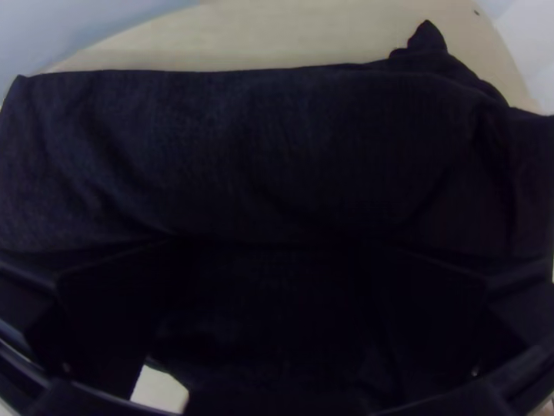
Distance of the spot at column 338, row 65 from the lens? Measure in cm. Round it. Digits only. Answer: 10
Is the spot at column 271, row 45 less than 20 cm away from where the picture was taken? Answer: Yes
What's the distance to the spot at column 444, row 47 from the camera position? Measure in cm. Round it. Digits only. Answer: 11
